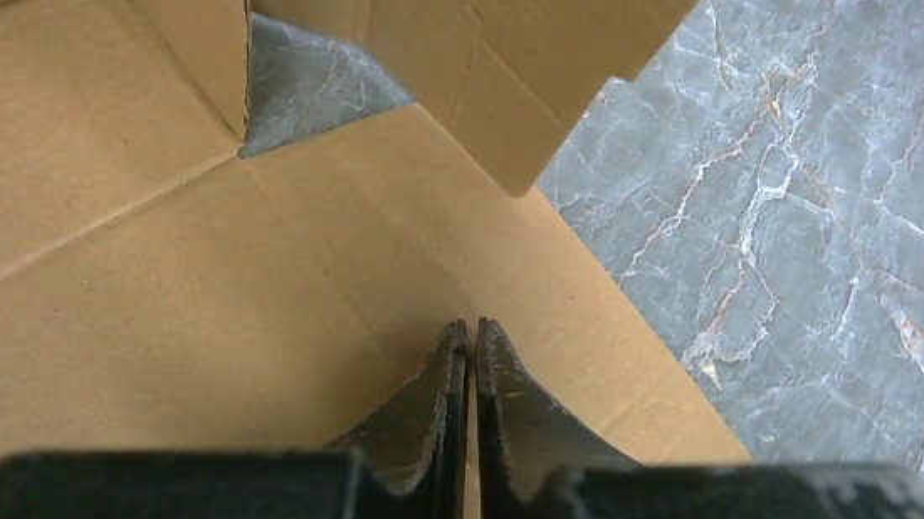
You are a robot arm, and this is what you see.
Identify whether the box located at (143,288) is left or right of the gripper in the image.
left
